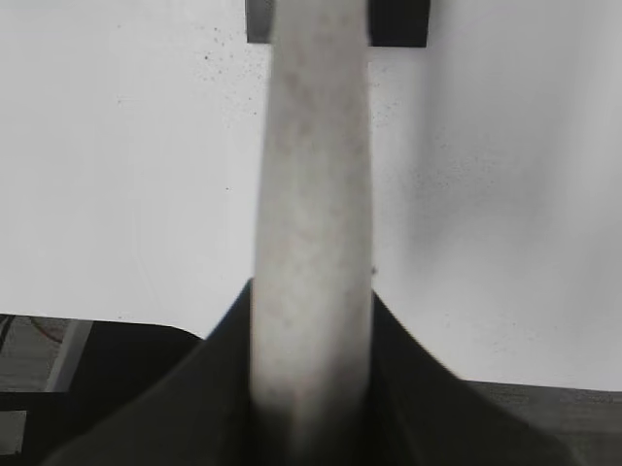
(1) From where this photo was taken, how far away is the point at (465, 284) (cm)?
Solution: Estimated at 25.6 centimeters.
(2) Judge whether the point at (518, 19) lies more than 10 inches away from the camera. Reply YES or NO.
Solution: NO
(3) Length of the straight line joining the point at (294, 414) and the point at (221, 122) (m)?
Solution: About 0.172 meters, straight-line.
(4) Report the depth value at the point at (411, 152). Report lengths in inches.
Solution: The depth is 9.0 inches.
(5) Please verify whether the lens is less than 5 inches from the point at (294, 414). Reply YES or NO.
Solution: YES
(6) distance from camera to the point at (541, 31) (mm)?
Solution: It's roughly 202 millimeters from the lens.
